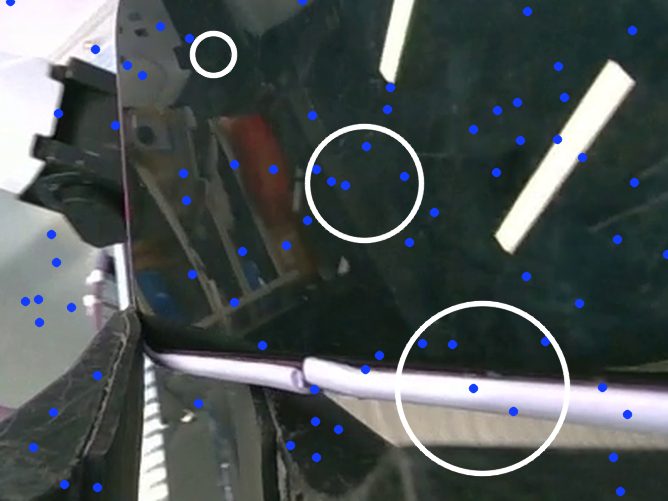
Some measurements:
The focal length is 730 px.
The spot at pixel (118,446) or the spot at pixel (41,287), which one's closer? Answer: The spot at pixel (118,446)
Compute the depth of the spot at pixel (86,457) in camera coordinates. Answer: Approx. 8 cm
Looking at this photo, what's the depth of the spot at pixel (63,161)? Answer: Approx. 37 cm
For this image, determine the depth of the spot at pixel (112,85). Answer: Approx. 39 cm
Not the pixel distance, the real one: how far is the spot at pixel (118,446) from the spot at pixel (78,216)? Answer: Approx. 32 cm
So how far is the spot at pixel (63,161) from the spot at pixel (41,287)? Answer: Approx. 25 cm
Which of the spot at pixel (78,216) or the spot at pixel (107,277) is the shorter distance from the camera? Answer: The spot at pixel (78,216)
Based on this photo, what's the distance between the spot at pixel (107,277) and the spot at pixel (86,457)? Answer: Approx. 48 cm
